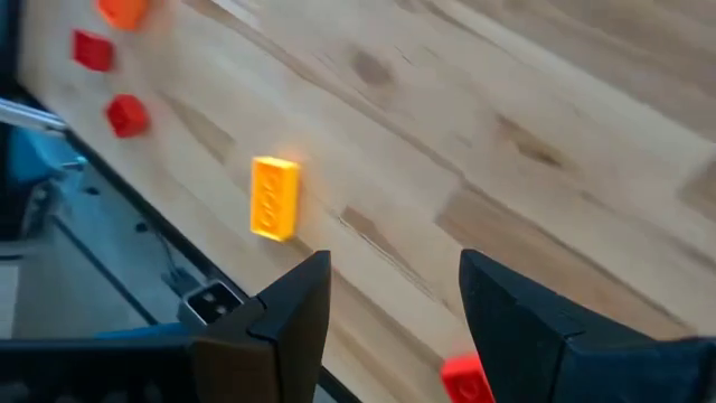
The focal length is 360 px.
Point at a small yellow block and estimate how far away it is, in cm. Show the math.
Pixel: (274, 172)
Endpoints: (273, 238), (275, 158)
Size in pixels = sqrt((275 - 273)**2 + (238 - 158)**2) = 80 px
Real size ~ 6.9 cm
Distance = focal length * real size / size in pixels = 360 * 6.9 / 80 = 31.1 cm
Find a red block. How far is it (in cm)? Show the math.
Pixel: (93, 49)
Endpoints: (88, 67), (97, 35)
Size in pixels = sqrt((97 - 88)**2 + (67 - 35)**2) = 33 px
Real size ~ 3.4 cm
Distance = focal length * real size / size in pixels = 360 * 3.4 / 33 = 37.1 cm
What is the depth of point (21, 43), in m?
0.452
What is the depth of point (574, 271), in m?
0.234
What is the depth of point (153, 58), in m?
0.358
